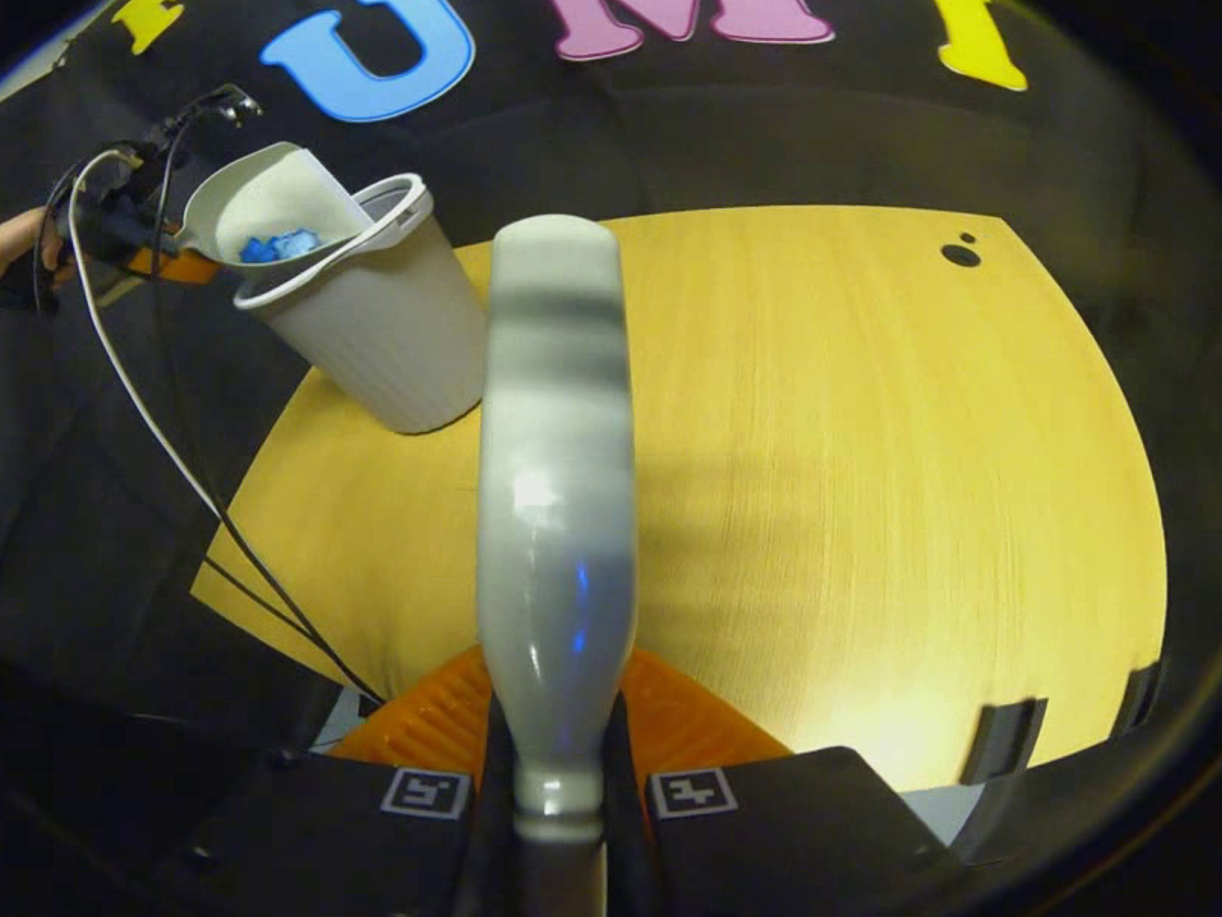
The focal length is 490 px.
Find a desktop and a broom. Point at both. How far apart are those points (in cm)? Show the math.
Desktop: at (859, 473), depth ≈ 31.3 cm
Broom: at (552, 507), depth ≈ 9.5 cm
Difference in the image plane ≈ 23.8 cm
Depth difference = 31.3 - 9.5 = 21.8 cm
Distance = √(difference in the image plane² + depth difference²) = √(23.8² + 21.8²) = 32.3 cm
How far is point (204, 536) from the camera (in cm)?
90.7
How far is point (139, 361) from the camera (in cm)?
70.4
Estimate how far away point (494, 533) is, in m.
0.097
